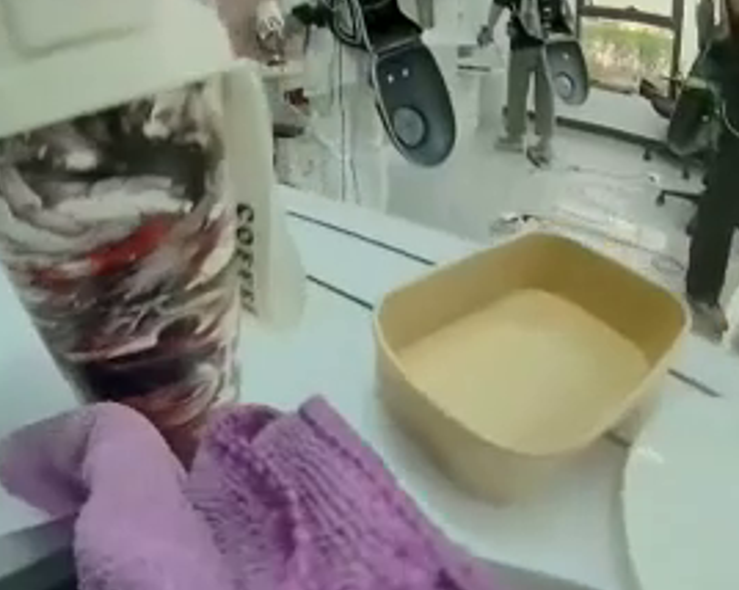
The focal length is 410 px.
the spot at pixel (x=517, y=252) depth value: 30.7 centimeters
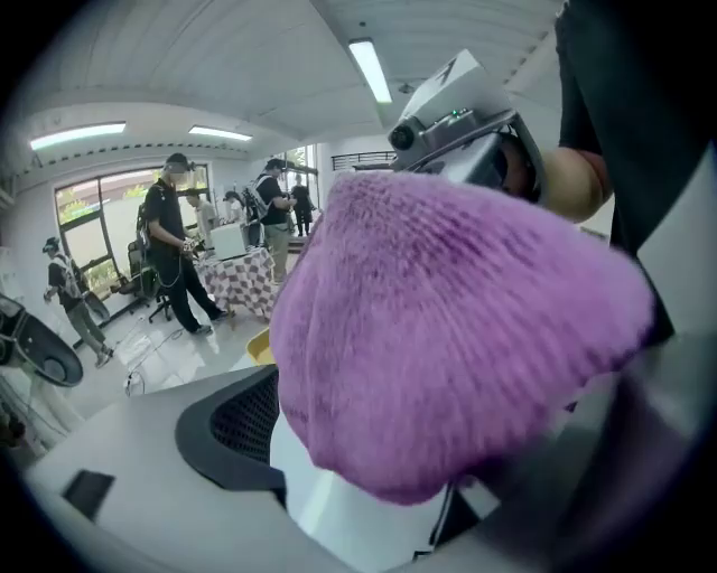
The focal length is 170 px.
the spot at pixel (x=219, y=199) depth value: 347.2 centimeters
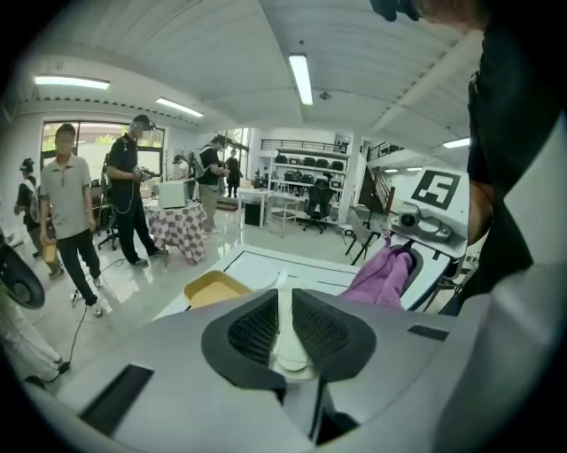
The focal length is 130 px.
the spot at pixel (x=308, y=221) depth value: 372.4 centimeters
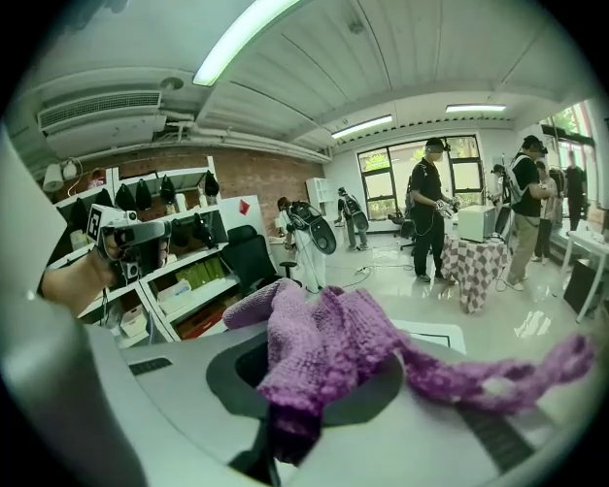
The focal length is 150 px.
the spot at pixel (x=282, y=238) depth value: 300.9 centimeters
